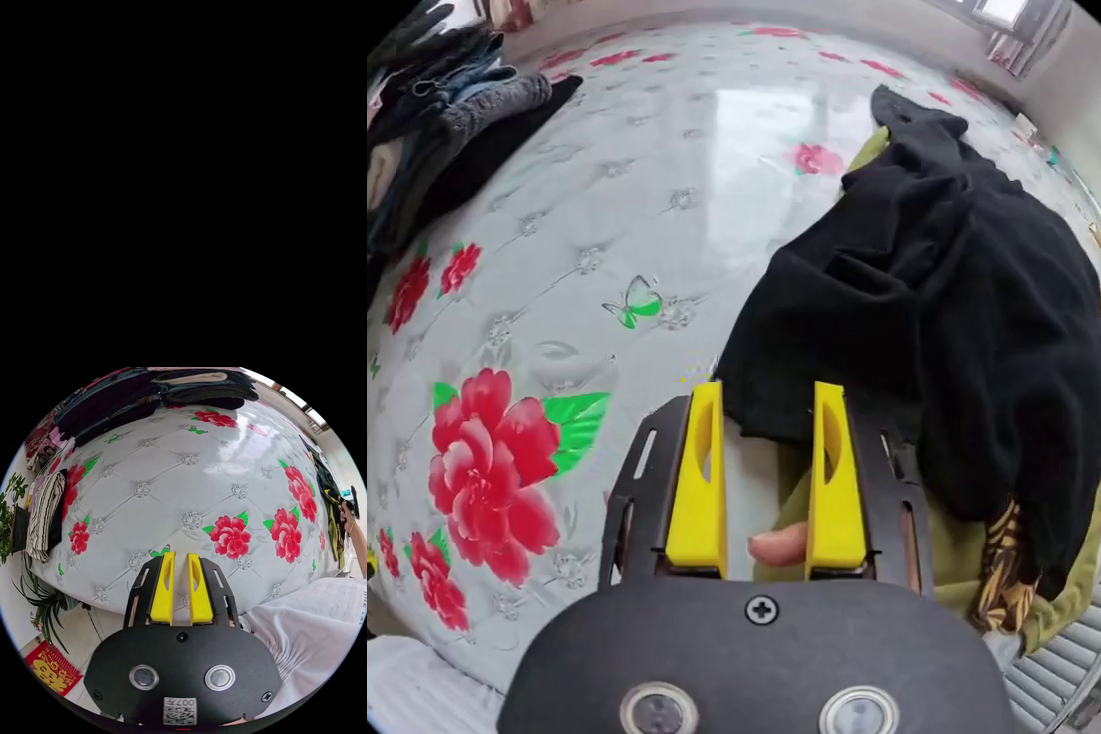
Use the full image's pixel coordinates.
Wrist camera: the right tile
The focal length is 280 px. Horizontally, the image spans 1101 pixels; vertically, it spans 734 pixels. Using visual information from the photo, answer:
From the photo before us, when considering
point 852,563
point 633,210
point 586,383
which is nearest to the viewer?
point 852,563

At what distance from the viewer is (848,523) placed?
5.9 cm

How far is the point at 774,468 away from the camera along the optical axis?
17.8cm

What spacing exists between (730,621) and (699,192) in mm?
305

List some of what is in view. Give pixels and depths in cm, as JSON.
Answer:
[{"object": "floral bed cover", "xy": [602, 201], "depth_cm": 25.1}, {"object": "black pants", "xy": [930, 322], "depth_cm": 16.6}]

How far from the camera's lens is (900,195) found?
0.652 ft

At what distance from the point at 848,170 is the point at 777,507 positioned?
0.35 meters

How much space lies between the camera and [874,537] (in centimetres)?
5.4

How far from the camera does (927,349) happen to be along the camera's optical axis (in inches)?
6.53

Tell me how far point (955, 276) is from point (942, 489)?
156mm

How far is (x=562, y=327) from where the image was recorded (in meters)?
0.21

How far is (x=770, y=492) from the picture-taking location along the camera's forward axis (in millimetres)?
175

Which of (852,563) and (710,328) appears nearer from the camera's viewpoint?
(852,563)

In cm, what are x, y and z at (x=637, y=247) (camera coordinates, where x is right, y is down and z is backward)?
(-8.5, -10.6, -23.1)

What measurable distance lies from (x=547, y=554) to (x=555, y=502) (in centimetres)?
4.5

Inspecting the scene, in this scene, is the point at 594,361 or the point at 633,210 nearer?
the point at 594,361

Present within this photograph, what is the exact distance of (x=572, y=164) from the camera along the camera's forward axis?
0.28m

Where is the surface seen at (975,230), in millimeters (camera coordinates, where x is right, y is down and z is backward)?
(193, -116, -162)
